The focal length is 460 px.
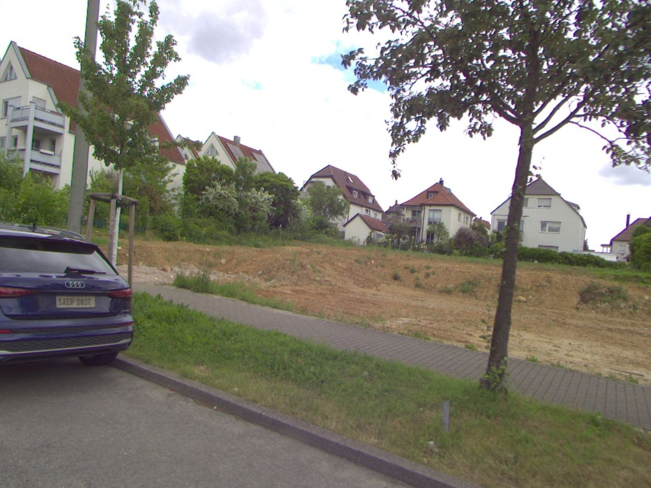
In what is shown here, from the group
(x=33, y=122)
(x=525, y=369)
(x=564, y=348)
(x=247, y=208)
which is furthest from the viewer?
(x=247, y=208)

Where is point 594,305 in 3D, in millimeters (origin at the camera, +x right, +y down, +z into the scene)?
(11387, 2488, 19064)

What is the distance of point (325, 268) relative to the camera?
2100 centimetres

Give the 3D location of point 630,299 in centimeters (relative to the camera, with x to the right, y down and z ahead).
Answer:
(1277, 226, 1885)

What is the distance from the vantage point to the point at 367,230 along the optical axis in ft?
188

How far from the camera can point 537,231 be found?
2126 inches

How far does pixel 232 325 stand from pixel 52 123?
31.6 meters

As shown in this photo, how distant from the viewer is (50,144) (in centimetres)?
3350

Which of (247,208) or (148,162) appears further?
(247,208)

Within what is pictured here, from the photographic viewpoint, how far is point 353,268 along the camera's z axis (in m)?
23.2

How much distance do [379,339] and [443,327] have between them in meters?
3.21

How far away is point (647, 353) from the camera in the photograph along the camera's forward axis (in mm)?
9821

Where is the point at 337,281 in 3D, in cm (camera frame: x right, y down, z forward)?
(53, 154, 1959)

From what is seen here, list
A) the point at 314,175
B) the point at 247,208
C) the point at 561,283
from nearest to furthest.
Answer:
the point at 561,283 → the point at 247,208 → the point at 314,175

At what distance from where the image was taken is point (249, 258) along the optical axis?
73.5 ft

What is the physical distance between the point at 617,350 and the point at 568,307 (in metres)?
9.98

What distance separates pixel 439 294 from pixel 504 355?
17.8 meters

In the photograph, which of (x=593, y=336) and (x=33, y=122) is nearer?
(x=593, y=336)

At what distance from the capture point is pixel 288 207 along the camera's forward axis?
157ft

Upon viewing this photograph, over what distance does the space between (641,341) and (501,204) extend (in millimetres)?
46672

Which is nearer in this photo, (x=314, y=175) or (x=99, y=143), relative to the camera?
(x=99, y=143)

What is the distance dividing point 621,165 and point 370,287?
15193mm

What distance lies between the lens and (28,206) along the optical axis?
15.7m
